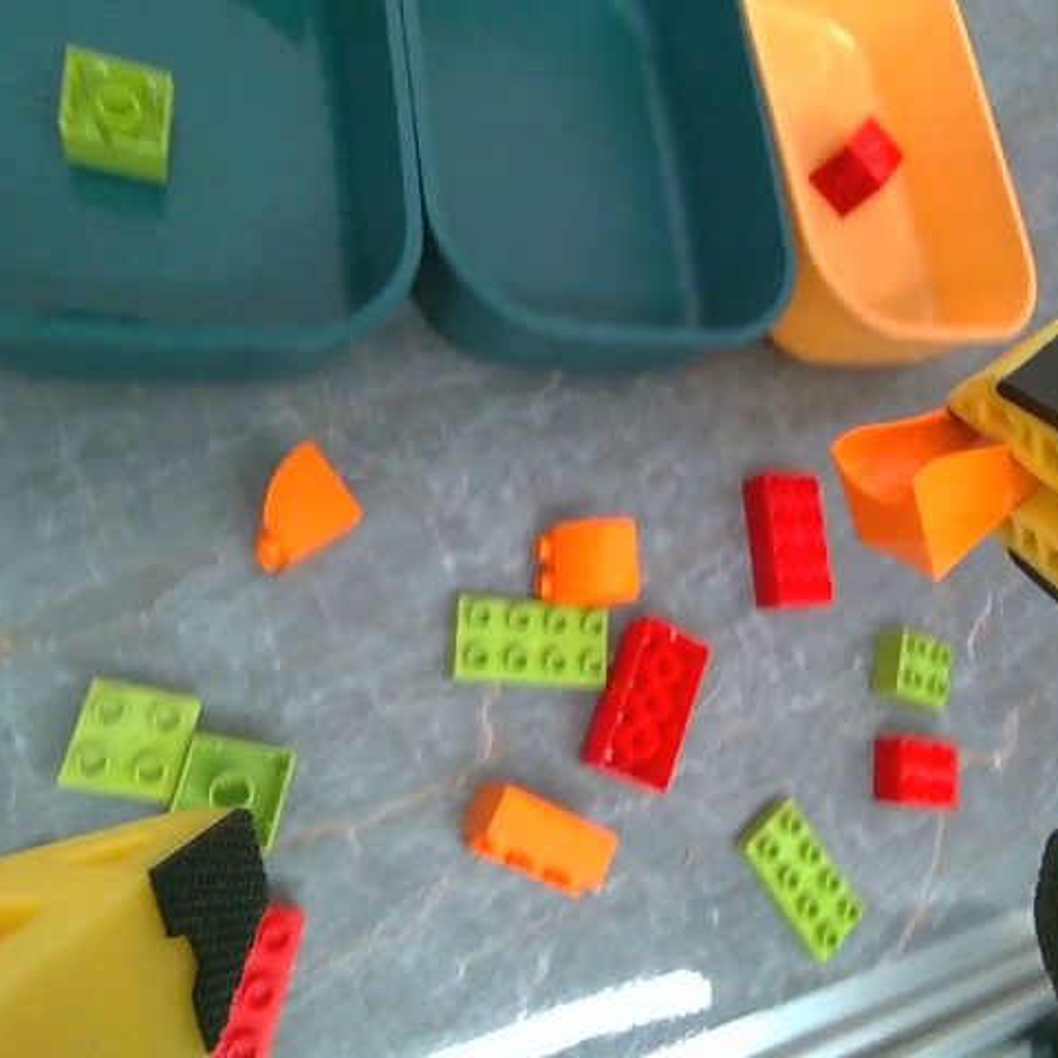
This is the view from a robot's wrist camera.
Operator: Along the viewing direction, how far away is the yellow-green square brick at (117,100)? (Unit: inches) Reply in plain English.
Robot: The distance from the camera to the yellow-green square brick at (117,100) is 11.8in.
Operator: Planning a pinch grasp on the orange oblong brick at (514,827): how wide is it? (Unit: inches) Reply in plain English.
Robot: The span of the orange oblong brick at (514,827) from edge to edge is 1.0in.
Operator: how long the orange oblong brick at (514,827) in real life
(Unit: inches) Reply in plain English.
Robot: Tip to tip, the orange oblong brick at (514,827) measures about 2.1in.
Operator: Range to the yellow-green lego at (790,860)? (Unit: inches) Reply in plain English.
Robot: The depth of the yellow-green lego at (790,860) is 14.8in.
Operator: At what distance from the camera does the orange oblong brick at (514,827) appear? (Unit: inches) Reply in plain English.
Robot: The orange oblong brick at (514,827) has a depth from the camera of 11.9in.
